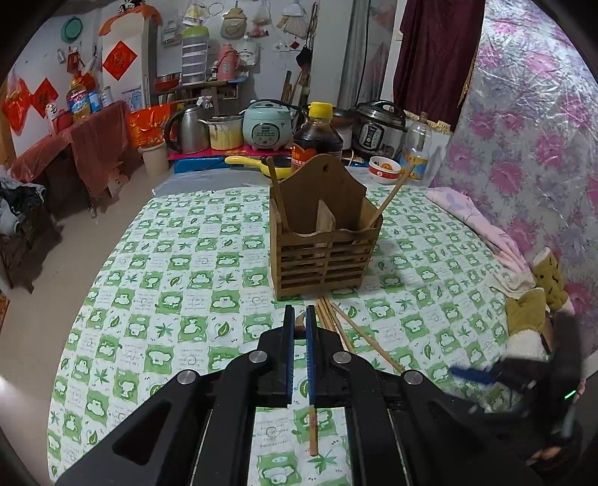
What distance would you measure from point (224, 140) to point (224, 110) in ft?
4.129

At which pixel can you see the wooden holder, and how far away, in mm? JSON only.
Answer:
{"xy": [325, 247], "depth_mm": 301}

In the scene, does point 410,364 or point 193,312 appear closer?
point 410,364

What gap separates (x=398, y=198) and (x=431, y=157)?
396mm

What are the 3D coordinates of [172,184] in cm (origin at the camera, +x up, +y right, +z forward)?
(23.9, -43.0, 66.3)

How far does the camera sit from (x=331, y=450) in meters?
0.180

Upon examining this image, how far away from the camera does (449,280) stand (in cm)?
39.7

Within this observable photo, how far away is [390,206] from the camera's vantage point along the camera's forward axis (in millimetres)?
605

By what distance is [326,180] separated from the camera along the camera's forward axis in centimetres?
30.1

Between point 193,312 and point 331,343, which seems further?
point 193,312

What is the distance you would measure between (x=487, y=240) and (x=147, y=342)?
0.825m

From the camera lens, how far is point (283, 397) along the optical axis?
0.065 metres

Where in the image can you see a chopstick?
(299, 324)

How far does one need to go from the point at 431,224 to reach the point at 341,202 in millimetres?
381

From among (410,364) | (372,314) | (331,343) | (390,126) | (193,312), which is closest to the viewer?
(331,343)

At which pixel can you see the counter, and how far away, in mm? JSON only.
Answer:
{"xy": [157, 262], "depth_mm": 371}

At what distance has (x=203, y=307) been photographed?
311 mm

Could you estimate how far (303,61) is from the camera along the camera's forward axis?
1655 mm

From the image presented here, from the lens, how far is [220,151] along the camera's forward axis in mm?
893

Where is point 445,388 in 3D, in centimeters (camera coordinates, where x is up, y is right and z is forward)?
(-18.5, 20.2, 23.2)
